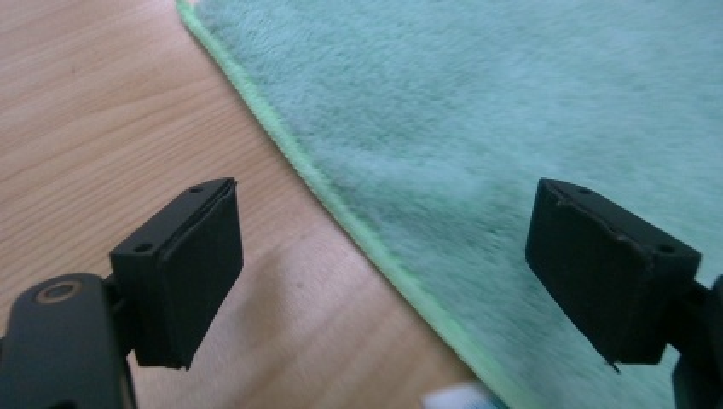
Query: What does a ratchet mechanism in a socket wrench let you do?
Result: Turn a fastener without repositioning the wrench
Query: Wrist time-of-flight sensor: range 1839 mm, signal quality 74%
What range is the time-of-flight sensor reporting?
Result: The time-of-flight sensor is reporting a range of 1839 mm.
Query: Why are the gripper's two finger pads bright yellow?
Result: The gripper's finger pads aren't yellow; they are black.
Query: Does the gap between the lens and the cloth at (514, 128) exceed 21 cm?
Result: nope
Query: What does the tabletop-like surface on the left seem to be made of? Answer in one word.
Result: Wood
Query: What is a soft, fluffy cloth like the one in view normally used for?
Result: It is normally used for wiping, drying or dusting surfaces.
